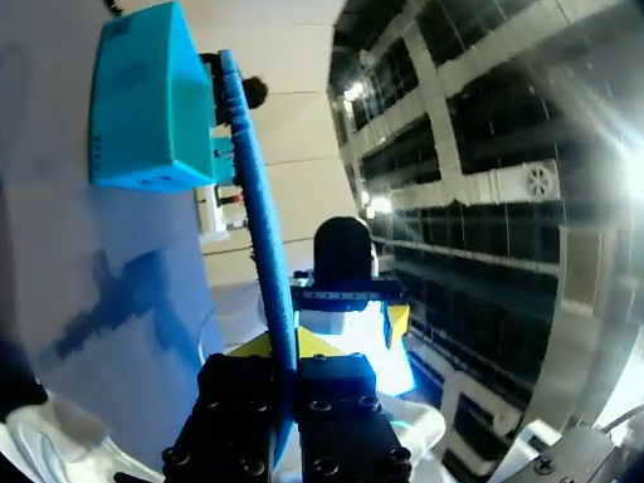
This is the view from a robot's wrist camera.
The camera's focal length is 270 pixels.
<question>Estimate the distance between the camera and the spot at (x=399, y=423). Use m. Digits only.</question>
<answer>0.46</answer>
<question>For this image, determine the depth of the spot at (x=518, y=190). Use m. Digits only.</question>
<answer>3.05</answer>
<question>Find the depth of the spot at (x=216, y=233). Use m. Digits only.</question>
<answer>1.73</answer>
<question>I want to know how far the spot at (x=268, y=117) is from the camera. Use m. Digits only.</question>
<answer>2.47</answer>
